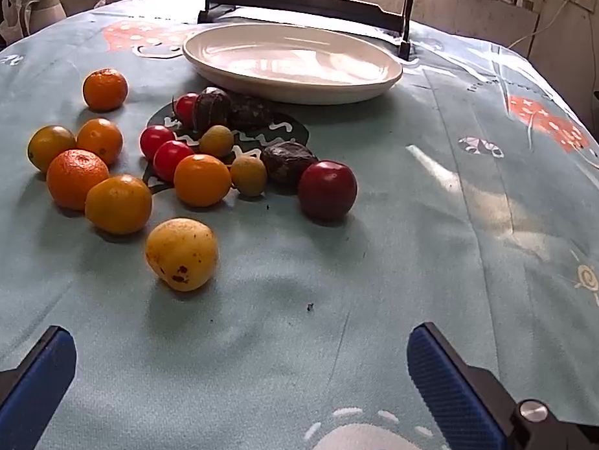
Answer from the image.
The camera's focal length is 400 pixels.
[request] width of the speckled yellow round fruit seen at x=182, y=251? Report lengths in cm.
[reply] Best guess: 3.9 centimeters.
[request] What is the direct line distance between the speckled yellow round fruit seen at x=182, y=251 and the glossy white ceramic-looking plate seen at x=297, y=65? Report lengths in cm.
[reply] It comes to 34.8 centimeters.
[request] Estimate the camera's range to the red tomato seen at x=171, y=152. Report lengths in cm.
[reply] Maybe 27.7 centimeters.
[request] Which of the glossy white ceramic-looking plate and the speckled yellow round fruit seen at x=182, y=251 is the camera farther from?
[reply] The farther one is the glossy white ceramic-looking plate.
